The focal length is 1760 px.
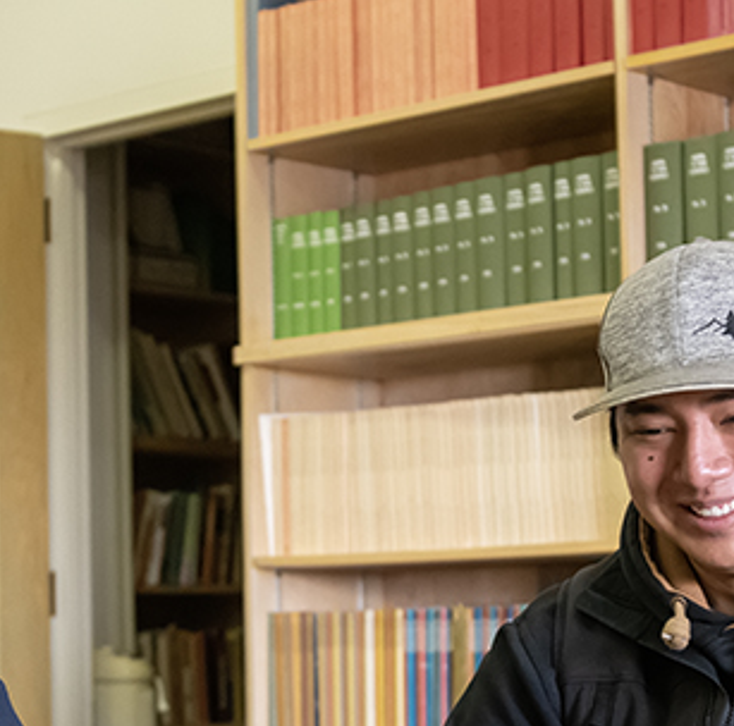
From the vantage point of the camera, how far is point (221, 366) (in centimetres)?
534

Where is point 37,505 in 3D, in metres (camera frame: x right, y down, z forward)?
(-0.75, 0.32, 3.95)

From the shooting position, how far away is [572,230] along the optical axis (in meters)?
2.99

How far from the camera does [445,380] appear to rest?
347 cm

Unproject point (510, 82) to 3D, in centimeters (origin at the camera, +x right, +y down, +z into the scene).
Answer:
(24, -48, 307)

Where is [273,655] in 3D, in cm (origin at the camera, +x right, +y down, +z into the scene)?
(-18, 55, 328)

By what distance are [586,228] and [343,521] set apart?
0.71m

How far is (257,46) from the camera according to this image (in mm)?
3400

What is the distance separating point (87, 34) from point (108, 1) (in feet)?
0.31

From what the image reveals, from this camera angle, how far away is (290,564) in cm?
326

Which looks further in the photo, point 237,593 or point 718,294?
point 237,593

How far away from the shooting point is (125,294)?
4.60m

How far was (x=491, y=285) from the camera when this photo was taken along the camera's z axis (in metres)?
3.08

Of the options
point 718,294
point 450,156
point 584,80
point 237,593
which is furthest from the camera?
point 237,593

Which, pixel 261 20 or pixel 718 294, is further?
pixel 261 20

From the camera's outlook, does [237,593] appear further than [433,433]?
Yes

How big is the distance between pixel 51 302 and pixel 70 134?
0.39 metres

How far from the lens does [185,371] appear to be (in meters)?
5.22

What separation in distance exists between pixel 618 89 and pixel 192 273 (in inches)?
99.7

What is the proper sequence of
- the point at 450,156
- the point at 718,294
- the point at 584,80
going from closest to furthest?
the point at 718,294
the point at 584,80
the point at 450,156

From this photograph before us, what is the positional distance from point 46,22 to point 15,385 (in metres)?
0.88

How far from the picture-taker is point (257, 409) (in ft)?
10.9

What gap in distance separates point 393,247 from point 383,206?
3.2 inches
